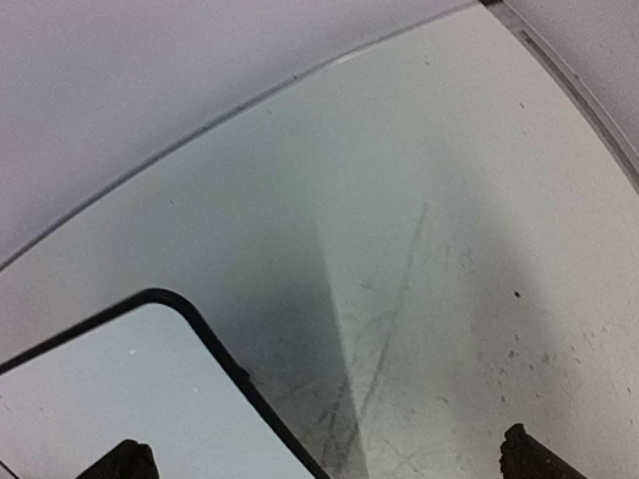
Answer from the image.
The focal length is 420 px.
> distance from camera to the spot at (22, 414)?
Close to 225 millimetres.
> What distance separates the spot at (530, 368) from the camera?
Roughly 268 millimetres.
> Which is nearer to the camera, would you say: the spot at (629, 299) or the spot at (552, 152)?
The spot at (629, 299), it seems.
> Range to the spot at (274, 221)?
About 432 millimetres from the camera.
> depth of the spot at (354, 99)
Somewhere near 467 millimetres.
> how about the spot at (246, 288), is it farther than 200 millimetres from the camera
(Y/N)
Y.
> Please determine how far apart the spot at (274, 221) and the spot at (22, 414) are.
They're about 296 millimetres apart.
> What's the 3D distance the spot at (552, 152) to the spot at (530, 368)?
Just about 191 millimetres.
